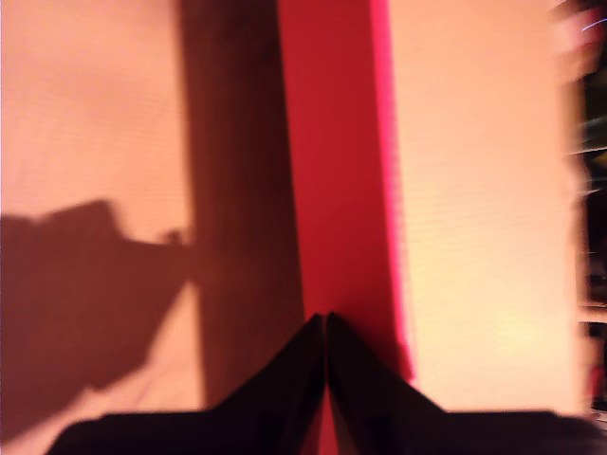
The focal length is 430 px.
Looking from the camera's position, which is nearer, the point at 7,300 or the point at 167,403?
the point at 7,300

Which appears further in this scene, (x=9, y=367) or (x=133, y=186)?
(x=133, y=186)

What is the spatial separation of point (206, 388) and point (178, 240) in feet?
0.241

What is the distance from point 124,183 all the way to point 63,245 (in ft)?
0.119

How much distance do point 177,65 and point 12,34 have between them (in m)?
0.071

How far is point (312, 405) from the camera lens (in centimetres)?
10.1

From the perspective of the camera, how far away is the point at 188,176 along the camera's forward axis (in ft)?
0.692

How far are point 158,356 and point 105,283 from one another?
41 mm

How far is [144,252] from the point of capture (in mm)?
191

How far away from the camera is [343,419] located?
0.098 meters

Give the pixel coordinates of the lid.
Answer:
[334, 162]

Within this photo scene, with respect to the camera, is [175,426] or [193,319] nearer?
[175,426]

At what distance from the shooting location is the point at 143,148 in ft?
0.634

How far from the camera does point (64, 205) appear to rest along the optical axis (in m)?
0.167

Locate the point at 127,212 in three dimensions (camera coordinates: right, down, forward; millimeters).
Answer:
(-80, -10, 186)

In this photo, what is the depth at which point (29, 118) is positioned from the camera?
15.8 cm

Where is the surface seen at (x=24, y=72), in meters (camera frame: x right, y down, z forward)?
(-0.106, -0.060, 0.156)

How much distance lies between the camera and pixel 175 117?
20.7 centimetres
